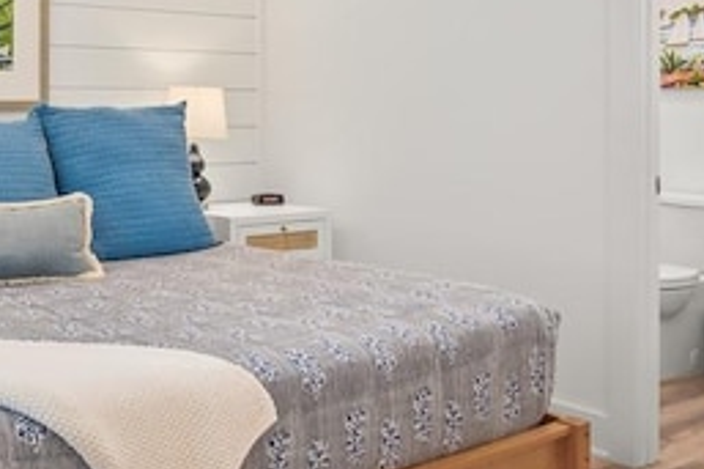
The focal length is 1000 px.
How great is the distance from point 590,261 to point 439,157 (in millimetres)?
688

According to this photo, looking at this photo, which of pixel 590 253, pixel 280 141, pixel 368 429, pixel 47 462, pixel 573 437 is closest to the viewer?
pixel 47 462

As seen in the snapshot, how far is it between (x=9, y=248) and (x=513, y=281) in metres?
1.81

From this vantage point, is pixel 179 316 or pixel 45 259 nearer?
pixel 179 316

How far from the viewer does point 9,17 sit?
358 cm

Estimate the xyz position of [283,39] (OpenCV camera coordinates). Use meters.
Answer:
(-0.30, -0.86, 4.43)

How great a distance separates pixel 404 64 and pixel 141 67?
1078 millimetres

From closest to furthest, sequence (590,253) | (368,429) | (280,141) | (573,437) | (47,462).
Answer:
(47,462), (368,429), (573,437), (590,253), (280,141)

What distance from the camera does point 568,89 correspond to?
3469 mm

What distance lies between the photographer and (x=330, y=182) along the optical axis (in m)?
4.31

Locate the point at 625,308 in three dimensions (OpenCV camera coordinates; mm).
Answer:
(823, 212, 3411)

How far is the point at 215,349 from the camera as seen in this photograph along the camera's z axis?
6.73ft

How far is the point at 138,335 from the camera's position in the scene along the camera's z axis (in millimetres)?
2147

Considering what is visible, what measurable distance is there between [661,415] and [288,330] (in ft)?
7.22

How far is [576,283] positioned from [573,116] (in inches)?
21.6

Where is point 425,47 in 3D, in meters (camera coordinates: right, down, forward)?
(0.28, -0.71, 3.88)

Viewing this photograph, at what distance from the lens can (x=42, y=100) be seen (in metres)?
3.72

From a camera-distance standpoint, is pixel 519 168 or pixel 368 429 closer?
pixel 368 429

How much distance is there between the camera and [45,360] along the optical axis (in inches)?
71.3

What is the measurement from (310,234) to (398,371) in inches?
77.0

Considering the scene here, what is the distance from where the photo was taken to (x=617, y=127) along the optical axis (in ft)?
10.9

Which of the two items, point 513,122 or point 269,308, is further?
point 513,122

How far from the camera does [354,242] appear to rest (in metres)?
4.23
